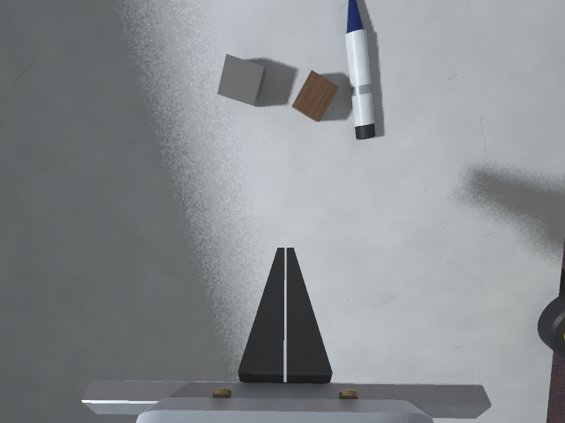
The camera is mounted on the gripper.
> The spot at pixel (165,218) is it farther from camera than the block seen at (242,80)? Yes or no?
yes
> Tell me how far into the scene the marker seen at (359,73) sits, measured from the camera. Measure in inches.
10.4 inches
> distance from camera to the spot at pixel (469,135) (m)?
0.295 meters
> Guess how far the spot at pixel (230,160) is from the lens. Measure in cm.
30.8 centimeters
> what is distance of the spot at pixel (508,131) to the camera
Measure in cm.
29.4 centimeters
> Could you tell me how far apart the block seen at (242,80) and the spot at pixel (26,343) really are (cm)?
43.0 centimeters
